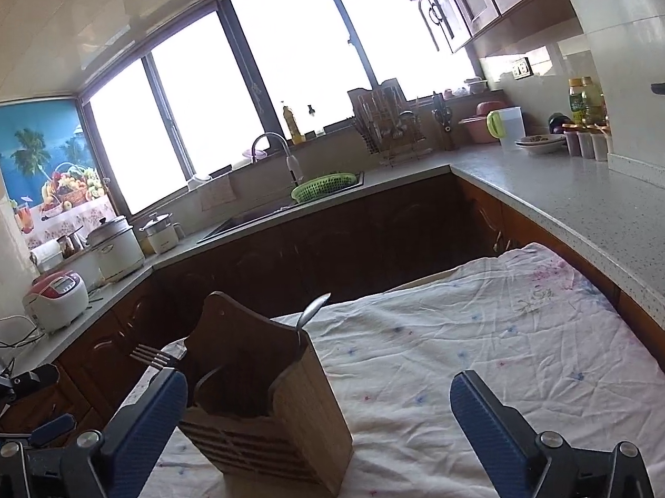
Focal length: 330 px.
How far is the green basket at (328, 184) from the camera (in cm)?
141.5
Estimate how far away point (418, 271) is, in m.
1.287
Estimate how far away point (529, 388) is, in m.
0.253
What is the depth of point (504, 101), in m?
1.353
